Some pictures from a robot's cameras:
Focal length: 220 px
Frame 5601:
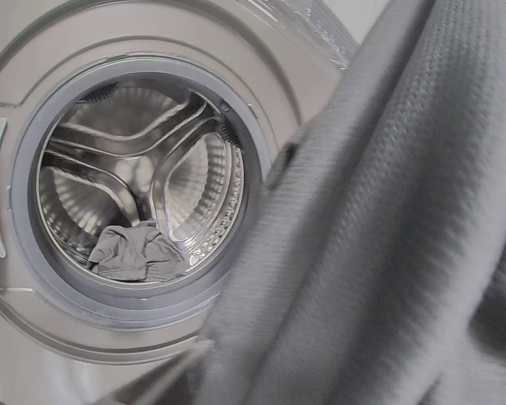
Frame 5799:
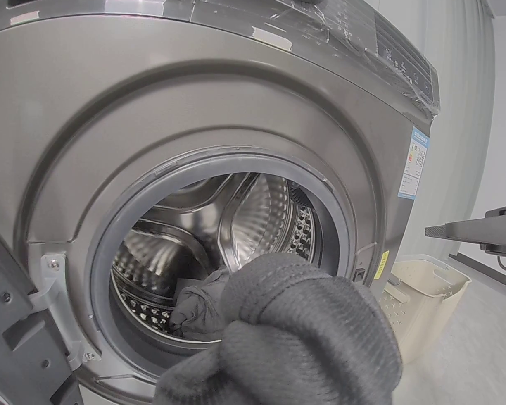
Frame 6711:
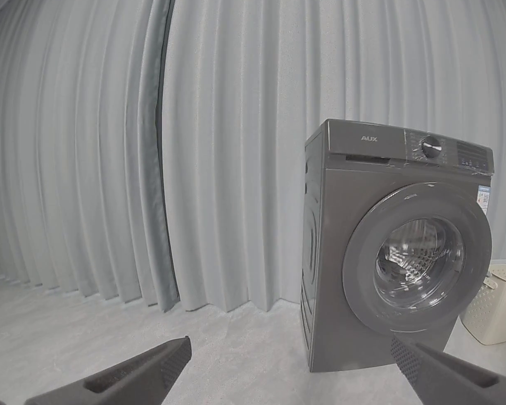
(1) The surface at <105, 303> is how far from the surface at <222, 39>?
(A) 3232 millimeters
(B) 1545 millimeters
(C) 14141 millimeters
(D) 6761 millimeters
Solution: (B)
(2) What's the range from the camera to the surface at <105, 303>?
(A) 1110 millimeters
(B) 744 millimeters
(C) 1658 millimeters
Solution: (A)
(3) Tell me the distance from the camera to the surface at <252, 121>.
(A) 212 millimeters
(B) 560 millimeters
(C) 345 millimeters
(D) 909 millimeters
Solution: (D)
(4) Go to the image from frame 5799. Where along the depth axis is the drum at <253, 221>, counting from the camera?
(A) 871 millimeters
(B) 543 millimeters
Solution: (B)
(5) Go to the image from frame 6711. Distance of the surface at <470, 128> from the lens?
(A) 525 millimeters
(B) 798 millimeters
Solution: (B)
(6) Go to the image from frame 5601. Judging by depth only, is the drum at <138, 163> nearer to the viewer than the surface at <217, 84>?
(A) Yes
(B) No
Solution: (B)
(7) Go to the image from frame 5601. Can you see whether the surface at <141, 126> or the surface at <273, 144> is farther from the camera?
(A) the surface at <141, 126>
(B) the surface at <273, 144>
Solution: (A)
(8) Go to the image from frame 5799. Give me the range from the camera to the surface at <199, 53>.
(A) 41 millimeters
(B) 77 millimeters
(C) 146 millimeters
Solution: (C)
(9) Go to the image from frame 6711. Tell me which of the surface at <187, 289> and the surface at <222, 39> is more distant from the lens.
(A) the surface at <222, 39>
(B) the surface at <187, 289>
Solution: (B)
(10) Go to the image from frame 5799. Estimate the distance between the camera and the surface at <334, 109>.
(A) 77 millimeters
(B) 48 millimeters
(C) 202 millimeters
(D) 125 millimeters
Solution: (C)
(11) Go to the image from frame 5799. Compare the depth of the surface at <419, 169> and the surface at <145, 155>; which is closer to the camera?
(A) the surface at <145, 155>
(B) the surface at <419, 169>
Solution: (A)
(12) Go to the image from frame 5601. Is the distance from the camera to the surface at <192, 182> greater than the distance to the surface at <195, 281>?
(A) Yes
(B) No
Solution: (A)
